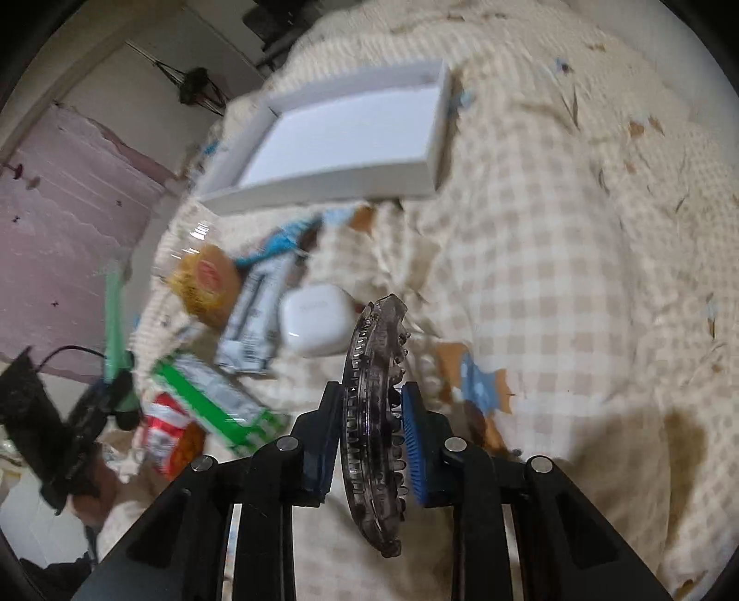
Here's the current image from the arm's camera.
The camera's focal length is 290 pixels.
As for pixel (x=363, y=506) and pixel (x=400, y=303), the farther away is pixel (x=400, y=303).
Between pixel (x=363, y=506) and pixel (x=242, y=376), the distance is five inches.
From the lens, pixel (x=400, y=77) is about ten inches away.
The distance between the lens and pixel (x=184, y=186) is fifty-seven inches.
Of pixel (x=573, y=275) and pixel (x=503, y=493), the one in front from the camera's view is pixel (x=503, y=493).
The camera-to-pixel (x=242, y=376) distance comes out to seven inches.
